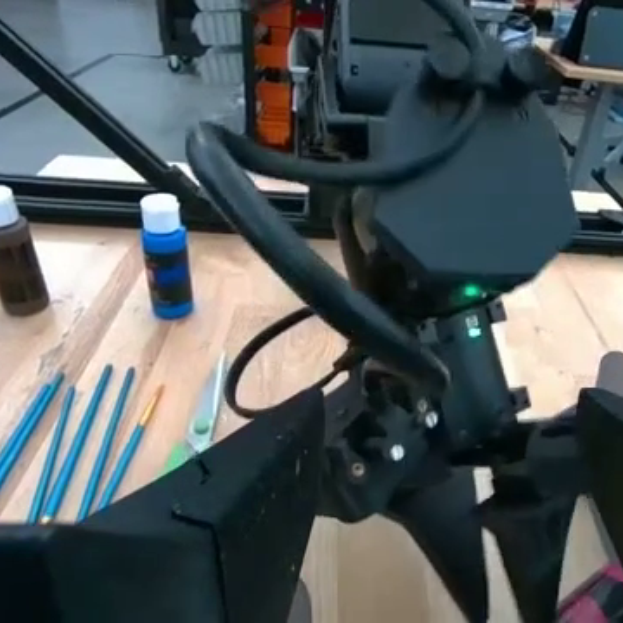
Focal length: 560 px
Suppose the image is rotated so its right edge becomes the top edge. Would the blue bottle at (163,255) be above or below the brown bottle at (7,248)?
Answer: above
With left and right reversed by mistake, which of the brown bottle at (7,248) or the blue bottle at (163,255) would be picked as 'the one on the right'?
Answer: the brown bottle
